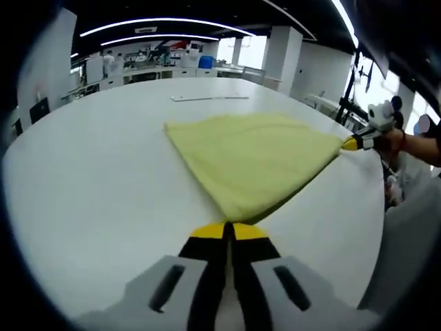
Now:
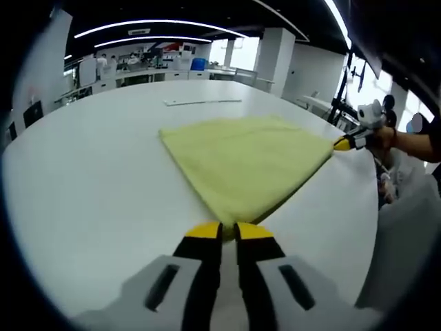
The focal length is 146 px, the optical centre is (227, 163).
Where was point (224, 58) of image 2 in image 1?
[232, 57]
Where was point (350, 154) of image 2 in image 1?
[357, 154]
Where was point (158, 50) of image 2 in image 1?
[165, 48]
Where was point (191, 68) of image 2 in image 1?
[199, 66]
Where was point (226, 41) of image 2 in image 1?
[233, 39]
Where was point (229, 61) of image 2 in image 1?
[237, 59]
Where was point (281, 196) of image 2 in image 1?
[287, 193]
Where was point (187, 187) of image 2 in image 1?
[192, 181]
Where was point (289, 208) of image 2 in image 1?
[295, 205]
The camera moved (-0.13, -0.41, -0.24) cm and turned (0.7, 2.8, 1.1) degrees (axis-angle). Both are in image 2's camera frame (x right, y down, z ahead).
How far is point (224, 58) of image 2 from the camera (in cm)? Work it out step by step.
In image 1: (232, 57)
Lens distortion: too large to triangulate
Depth by eye: about 530.3 cm
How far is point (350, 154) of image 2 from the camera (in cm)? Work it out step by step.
In image 1: (357, 154)
Lens distortion: too large to triangulate
Depth by eye: about 36.2 cm
